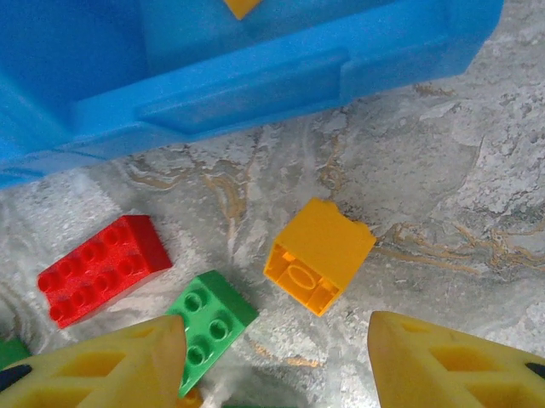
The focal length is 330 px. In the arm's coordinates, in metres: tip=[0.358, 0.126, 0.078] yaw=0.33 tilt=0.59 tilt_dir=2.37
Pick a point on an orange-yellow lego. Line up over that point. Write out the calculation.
Orange-yellow lego: pixel (320, 250)
Going straight down, the gripper lands at: (309, 298)
Offset right in the picture ≈ 0.007 m
Offset up in the picture ≈ 0.021 m
Picture right, in the arm's axes = (cos(yaw), sin(yaw)) = (cos(0.33), sin(0.33)) = (0.946, 0.324)
Picture up, in the arm's axes = (-sin(yaw), cos(yaw)) = (-0.324, 0.946)
Move = offset right * picture right + offset up * picture up = 0.007 * (0.946, 0.324) + 0.021 * (-0.324, 0.946) = (0.000, 0.022) m
Goal = tip + move = (0.358, 0.126) + (0.000, 0.022) = (0.358, 0.148) m
Distance to move = sqrt(0.000^2 + 0.022^2) = 0.022 m
Lined up to begin with (within 0.02 m)? 0.022 >= 0.02, so no
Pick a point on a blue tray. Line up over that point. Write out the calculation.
Blue tray: pixel (106, 80)
Going straight down, the gripper lands at: (309, 298)
Offset right in the picture ≈ -0.085 m
Offset up in the picture ≈ 0.098 m
Picture right, in the arm's axes = (cos(yaw), sin(yaw)) = (cos(0.33), sin(0.33)) = (0.946, 0.324)
Picture up, in the arm's axes = (-sin(yaw), cos(yaw)) = (-0.324, 0.946)
Move = offset right * picture right + offset up * picture up = -0.085 * (0.946, 0.324) + 0.098 * (-0.324, 0.946) = (-0.112, 0.065) m
Goal = tip + move = (0.358, 0.126) + (-0.112, 0.065) = (0.246, 0.191) m
Distance to move = sqrt((-0.112)^2 + 0.065^2) = 0.129 m
Lined up to begin with (within 0.02 m)? 0.129 >= 0.02, so no
